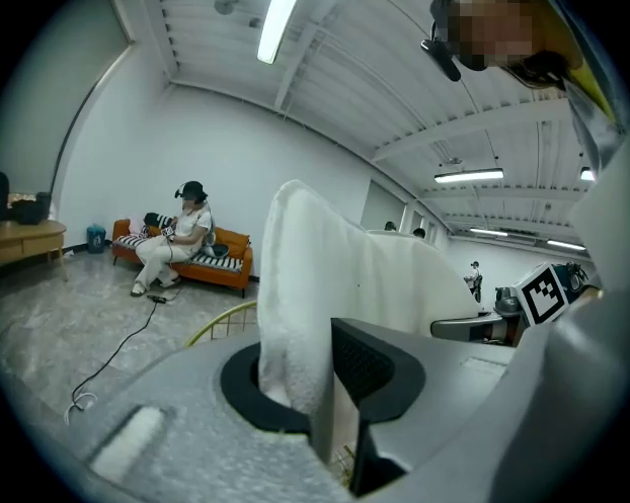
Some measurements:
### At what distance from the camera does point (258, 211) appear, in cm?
I'd say 217.2 centimeters.

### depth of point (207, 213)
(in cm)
Looks like 138.5 centimeters.

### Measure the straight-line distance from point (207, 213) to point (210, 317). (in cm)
Roughly 104.4 centimeters.

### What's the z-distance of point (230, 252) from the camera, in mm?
1885 millimeters from the camera.

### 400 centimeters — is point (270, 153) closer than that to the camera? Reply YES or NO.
YES.

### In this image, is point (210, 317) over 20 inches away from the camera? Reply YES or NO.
YES.

